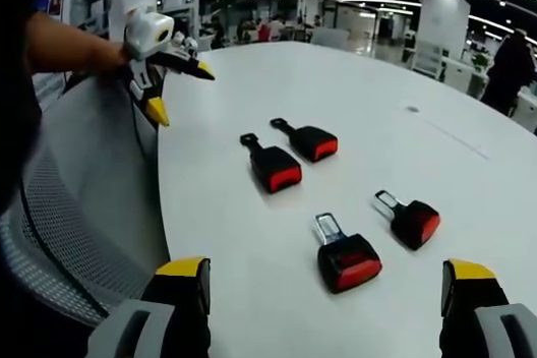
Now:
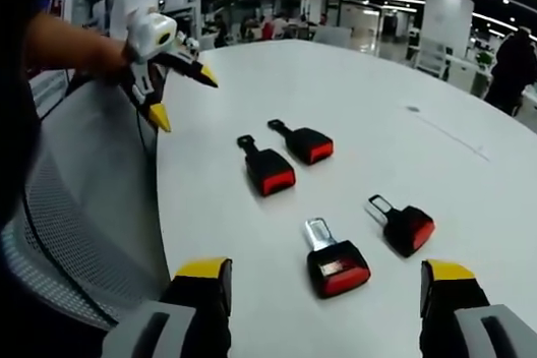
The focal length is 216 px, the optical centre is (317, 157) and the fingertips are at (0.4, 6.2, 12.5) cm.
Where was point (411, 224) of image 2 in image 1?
[418, 218]
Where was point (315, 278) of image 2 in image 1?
[327, 272]
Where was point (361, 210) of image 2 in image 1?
[367, 205]
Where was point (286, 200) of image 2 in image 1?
[293, 197]
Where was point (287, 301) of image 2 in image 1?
[298, 297]
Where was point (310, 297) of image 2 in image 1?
[322, 292]
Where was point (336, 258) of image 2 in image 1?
[348, 252]
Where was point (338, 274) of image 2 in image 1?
[350, 267]
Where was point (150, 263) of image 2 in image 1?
[152, 263]
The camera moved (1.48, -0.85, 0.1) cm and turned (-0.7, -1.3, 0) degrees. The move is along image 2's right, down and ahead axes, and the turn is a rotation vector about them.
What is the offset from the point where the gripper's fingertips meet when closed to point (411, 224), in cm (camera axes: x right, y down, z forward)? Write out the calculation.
Match in image 1: (418, 218)
Lens distortion: too large to triangulate
Estimated depth ≈ 21.8 cm
Right of the camera ≈ 10.5 cm
Down from the camera ≈ 7.5 cm
Offset = (right, down, depth) - fingertips = (10.5, 7.5, 21.8) - (0.4, 6.2, 12.5) = (10.1, 1.3, 9.3) cm
Between the fingers? no
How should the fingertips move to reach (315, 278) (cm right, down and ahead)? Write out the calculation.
Match in image 1: (327, 272)
Lens distortion: significant, but it mostly cancels in the depth
Without the rotation = (327, 272) rotated by (0.7, 1.3, 0) degrees = (332, 269)
Shift in x = 332 - 315 = 17 px
Pixels from centre = 332 - 317 = 15 px
Depth = (focal length * move right - pixels from centre * move ahead) / shift = (216 * 1.48 - 15 * 0.1) / 17 = (319.68 - 1.5) / 17 = 318.18 / 17 = 18.7 cm
Right of the camera ≈ -0.1 cm
Down from the camera ≈ 11.7 cm
Offset = (right, down, depth) - fingertips = (-0.1, 11.7, 18.7) - (0.4, 6.2, 12.5) = (-0.5, 5.5, 6.2) cm
Between the fingers? no
